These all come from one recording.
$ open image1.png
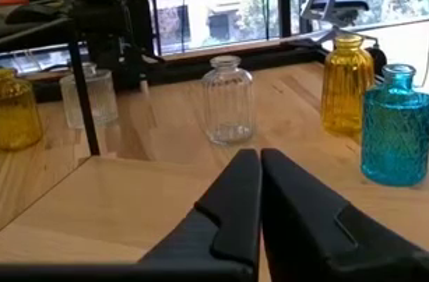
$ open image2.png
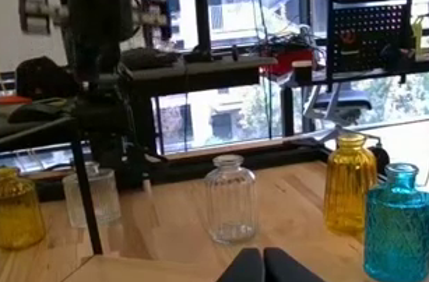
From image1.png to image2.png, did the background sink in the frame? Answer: Yes.
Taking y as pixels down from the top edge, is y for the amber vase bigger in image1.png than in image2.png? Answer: No.
